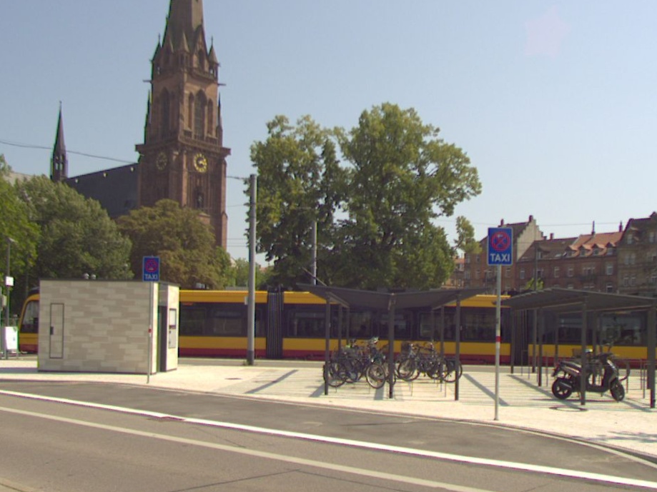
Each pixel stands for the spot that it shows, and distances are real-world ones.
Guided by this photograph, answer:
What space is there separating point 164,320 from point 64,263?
52.1 meters

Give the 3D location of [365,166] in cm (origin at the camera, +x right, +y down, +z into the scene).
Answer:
(314, -659, 6264)

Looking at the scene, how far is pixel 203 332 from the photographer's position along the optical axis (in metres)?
32.8

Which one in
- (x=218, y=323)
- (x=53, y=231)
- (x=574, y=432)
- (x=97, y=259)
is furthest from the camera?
(x=97, y=259)

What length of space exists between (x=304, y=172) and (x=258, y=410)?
184ft

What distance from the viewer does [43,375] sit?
67.9 ft

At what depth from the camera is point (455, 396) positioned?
16.0 m

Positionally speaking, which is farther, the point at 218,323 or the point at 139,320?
the point at 218,323

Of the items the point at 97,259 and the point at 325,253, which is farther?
the point at 97,259

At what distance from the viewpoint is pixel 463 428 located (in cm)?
1104

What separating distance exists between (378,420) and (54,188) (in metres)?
68.9

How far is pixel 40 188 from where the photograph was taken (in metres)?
73.3

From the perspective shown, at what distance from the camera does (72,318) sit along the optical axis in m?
21.7

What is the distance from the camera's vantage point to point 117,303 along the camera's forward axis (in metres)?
21.6

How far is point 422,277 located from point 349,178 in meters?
14.9

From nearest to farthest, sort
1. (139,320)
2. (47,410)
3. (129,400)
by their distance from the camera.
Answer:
(47,410)
(129,400)
(139,320)

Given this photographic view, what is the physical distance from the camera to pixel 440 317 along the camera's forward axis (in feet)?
67.6

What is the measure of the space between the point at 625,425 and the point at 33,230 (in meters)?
63.2

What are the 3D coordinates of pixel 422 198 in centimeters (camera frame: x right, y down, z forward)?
(790, -383, 6106)

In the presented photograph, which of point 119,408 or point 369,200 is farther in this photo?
point 369,200

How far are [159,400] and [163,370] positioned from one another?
28.1 feet

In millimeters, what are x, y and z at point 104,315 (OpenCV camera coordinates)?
(-6930, 2105, 21672)

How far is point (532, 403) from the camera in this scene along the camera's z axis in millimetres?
16116
